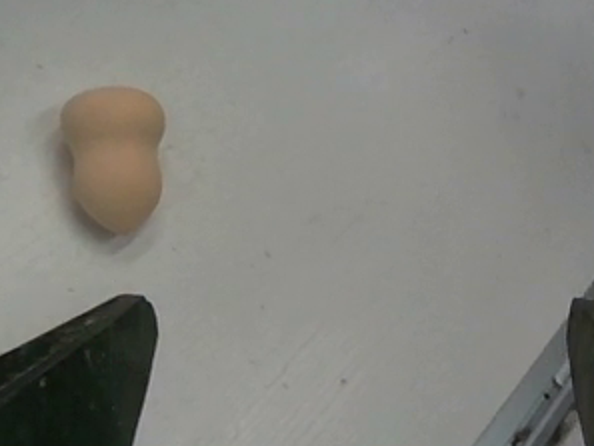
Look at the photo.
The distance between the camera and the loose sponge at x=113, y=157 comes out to 30.2 centimetres.
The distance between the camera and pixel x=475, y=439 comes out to 37.0 centimetres.
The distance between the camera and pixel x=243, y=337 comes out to 33.7 centimetres.
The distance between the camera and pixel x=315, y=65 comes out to 39.0 centimetres.
